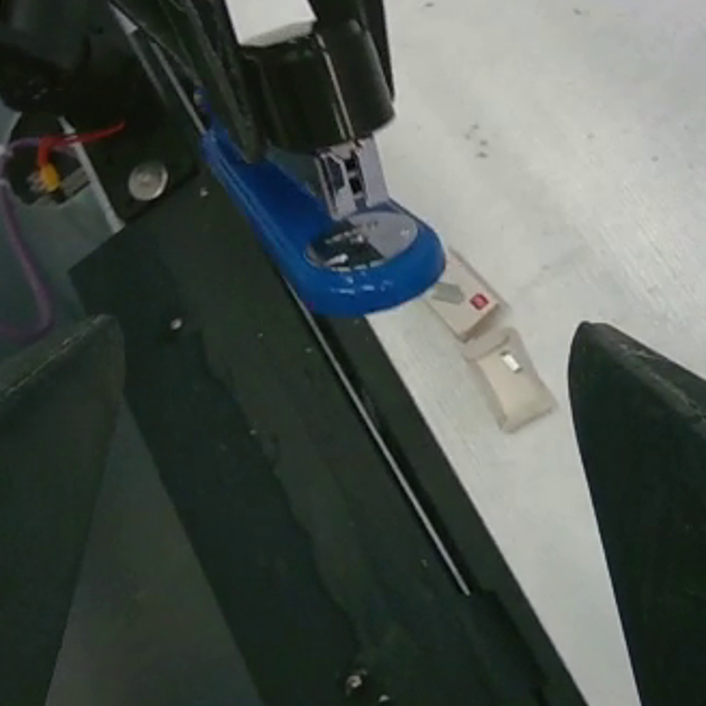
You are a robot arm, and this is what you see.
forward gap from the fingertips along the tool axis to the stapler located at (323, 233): 2.0 inches
